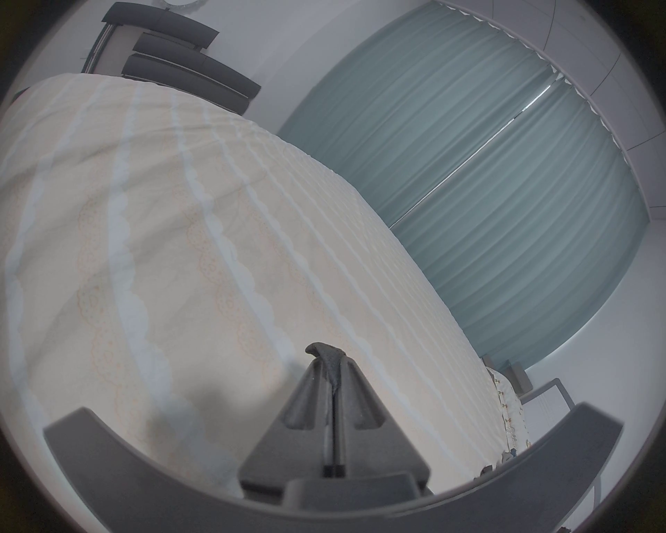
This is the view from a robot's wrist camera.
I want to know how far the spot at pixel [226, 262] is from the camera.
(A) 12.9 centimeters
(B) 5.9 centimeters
(A)
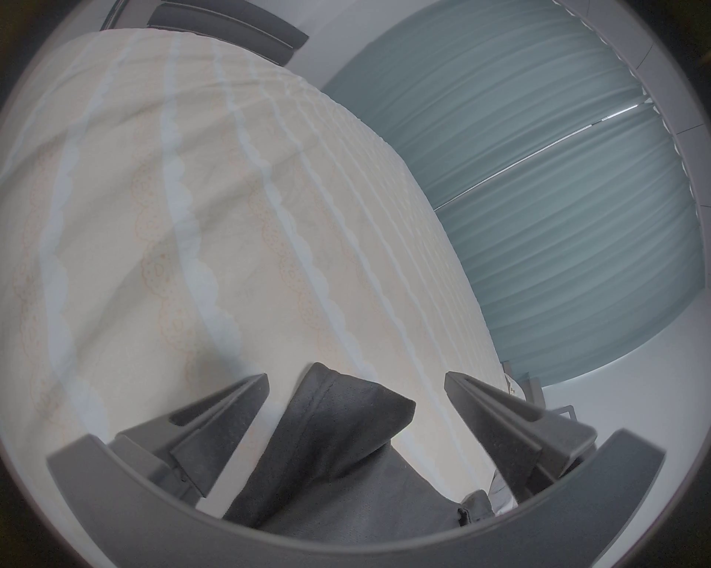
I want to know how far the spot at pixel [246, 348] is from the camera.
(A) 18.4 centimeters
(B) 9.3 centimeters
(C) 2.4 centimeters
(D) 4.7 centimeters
(B)
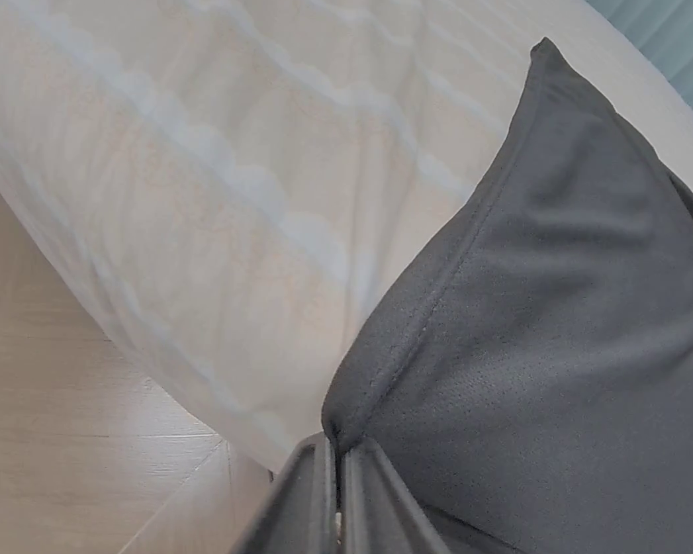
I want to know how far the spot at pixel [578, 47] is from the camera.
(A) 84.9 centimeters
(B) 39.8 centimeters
(B)
